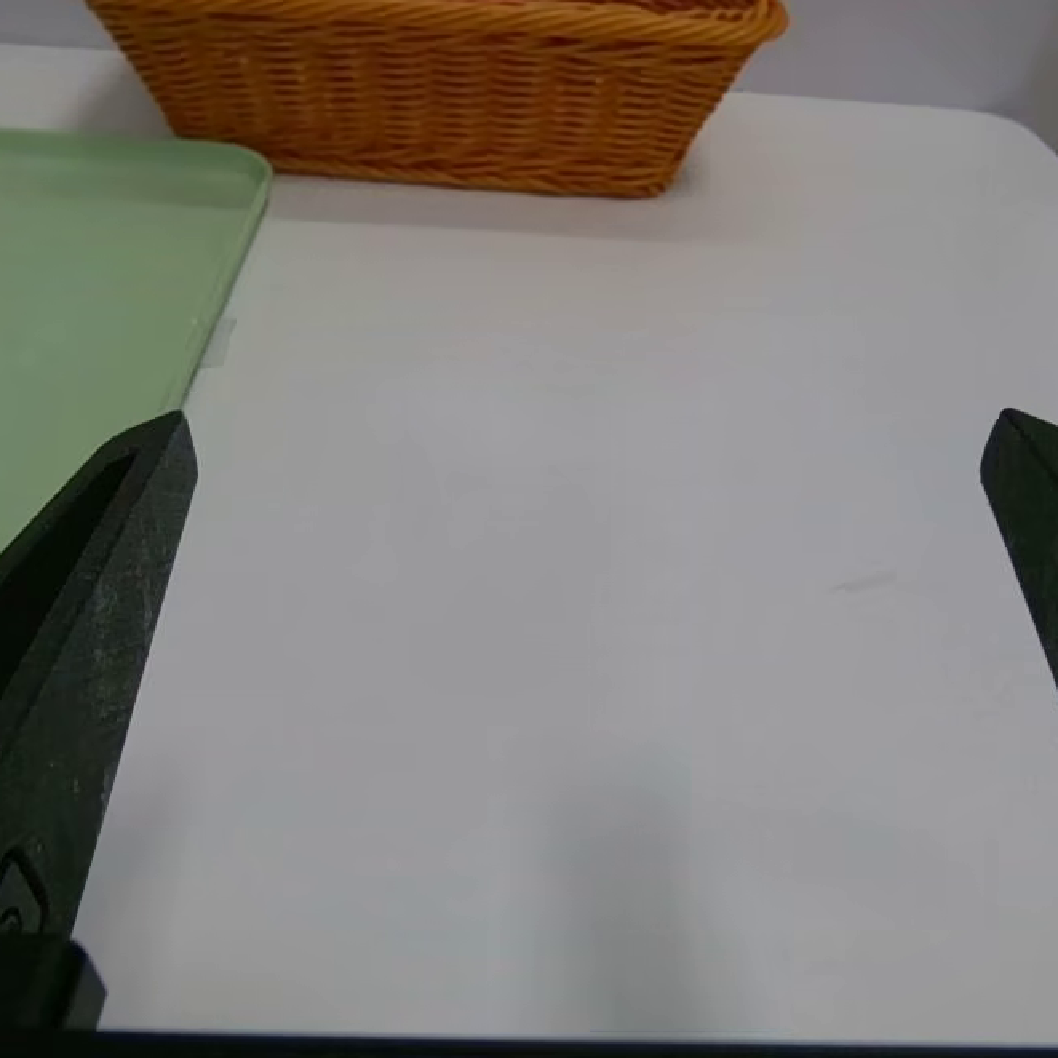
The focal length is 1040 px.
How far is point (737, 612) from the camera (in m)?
0.274
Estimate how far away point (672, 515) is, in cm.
30.4
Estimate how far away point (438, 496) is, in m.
0.303
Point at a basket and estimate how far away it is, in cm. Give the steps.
Pixel: (377, 80)
Edges: (107, 27), (747, 62)
Size in pixels = sqrt((747 - 107)**2 + (62 - 27)**2) = 641 px
Physical size ~ 25.6 cm
Depth = focal length * physical size / size in pixels = 1040 * 25.6 / 641 = 41.5 cm
